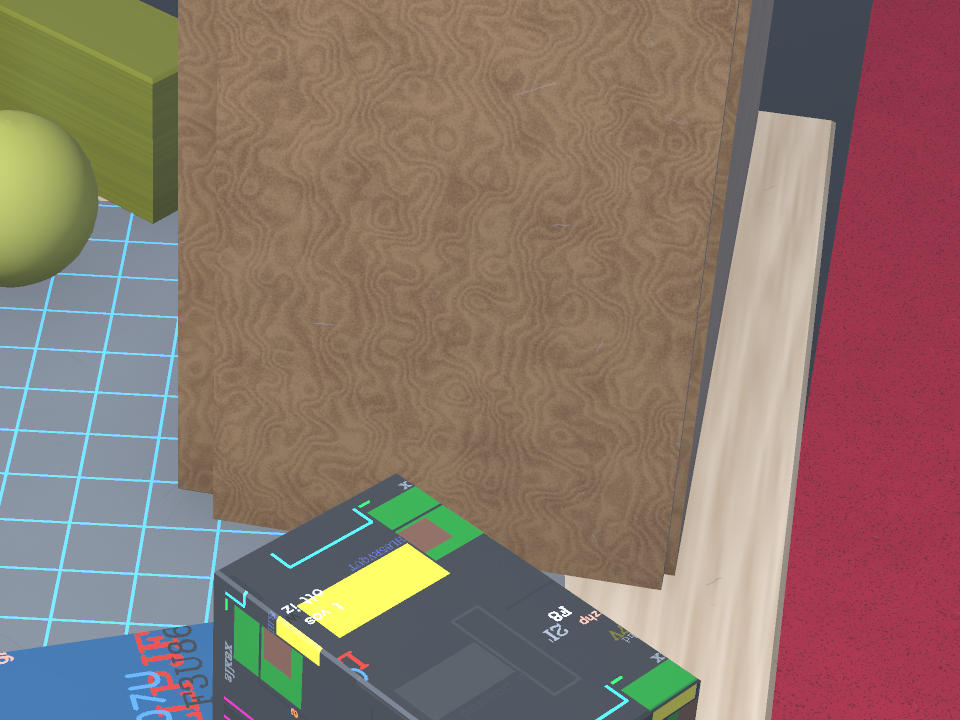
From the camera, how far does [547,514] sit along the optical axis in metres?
0.902

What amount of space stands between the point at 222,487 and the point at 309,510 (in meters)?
0.030

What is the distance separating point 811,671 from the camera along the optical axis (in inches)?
91.13

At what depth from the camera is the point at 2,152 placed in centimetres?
99.1

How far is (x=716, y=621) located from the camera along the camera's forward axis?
35.50 inches

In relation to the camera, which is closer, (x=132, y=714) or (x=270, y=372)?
(x=132, y=714)

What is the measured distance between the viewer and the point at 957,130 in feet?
10.068

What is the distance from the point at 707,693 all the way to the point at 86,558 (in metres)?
0.207

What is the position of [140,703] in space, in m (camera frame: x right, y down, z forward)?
(-0.103, 0.104, 0.838)

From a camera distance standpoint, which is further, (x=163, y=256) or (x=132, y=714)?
(x=163, y=256)

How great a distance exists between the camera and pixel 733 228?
101.6 cm

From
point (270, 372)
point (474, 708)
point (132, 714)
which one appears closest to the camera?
point (474, 708)

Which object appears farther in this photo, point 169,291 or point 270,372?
point 169,291

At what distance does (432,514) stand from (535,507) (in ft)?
0.744

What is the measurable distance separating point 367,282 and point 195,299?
0.062 meters

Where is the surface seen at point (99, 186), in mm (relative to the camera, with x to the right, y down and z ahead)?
(-148, -68, 1081)

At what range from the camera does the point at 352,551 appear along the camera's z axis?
66.3 centimetres

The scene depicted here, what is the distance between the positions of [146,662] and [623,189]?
0.206m

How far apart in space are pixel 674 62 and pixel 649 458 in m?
0.143

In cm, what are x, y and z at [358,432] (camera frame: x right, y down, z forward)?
(-3.9, 2.3, 89.6)

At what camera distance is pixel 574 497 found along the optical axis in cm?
89.6

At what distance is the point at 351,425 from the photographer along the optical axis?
0.895 m

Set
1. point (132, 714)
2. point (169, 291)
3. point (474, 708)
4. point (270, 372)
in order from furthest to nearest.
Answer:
point (169, 291) → point (270, 372) → point (132, 714) → point (474, 708)
